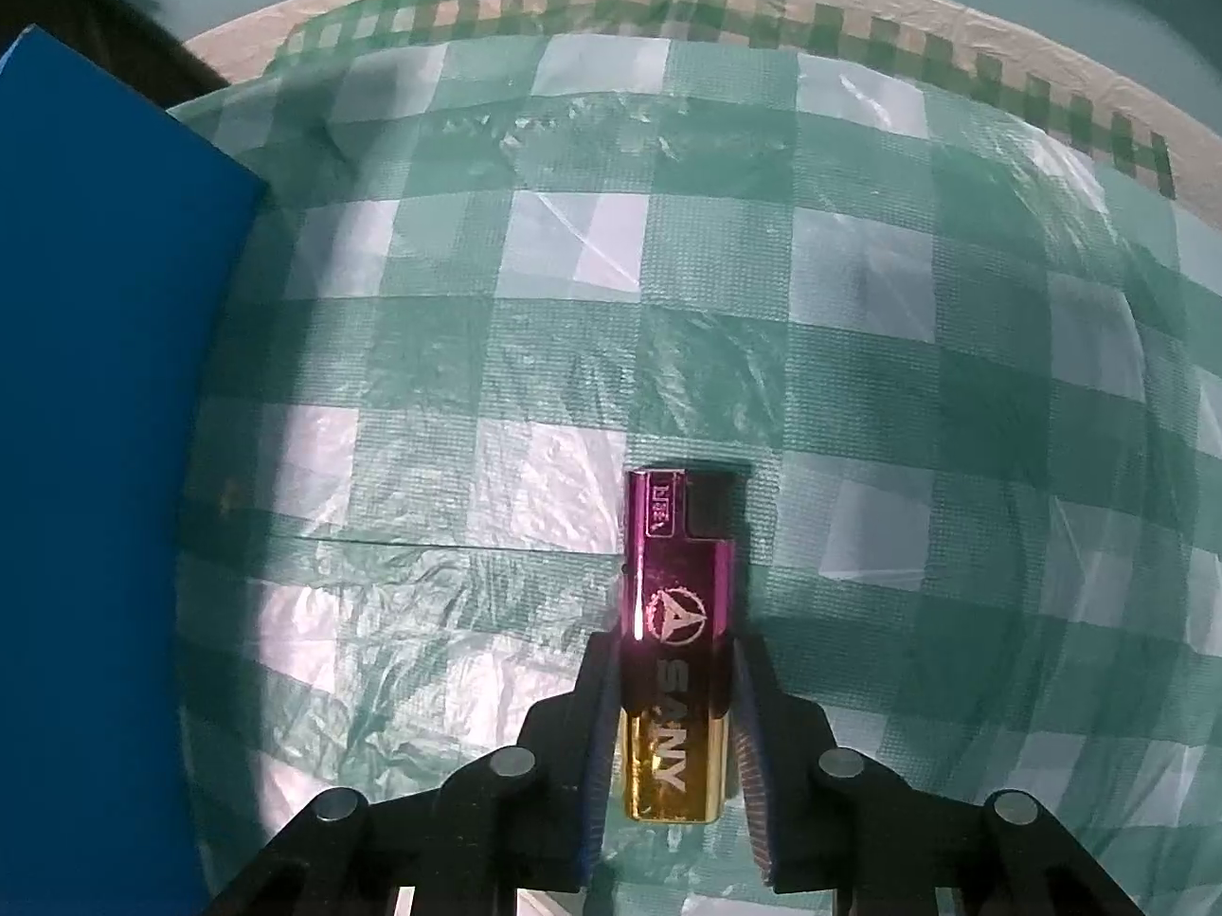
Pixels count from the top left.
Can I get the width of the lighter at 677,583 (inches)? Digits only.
0.8

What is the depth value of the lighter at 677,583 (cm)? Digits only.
11.3

